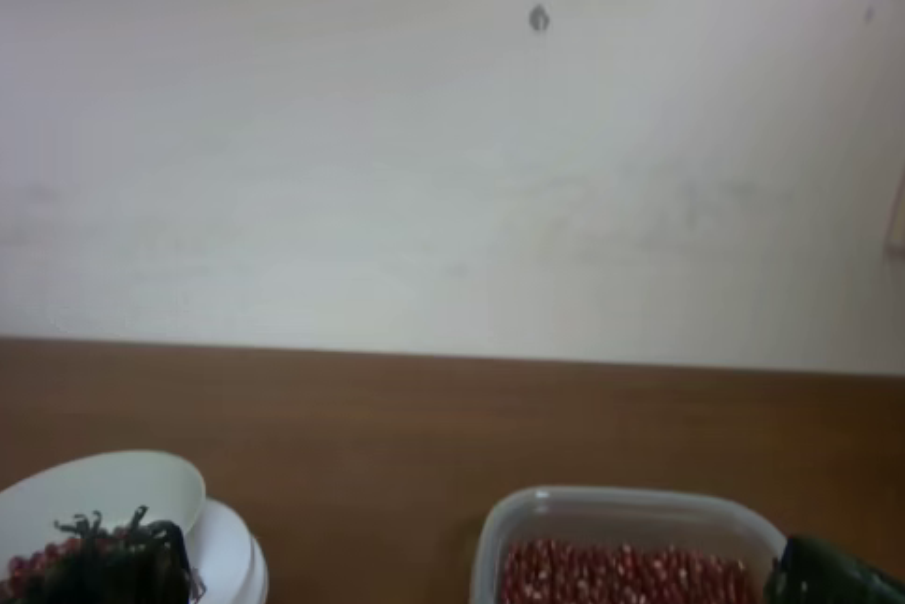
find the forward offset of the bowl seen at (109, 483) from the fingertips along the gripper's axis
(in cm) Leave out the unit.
21.7
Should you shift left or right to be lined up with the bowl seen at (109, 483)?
left
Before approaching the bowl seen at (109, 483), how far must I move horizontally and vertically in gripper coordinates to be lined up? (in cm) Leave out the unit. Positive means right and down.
-22.8, 15.9
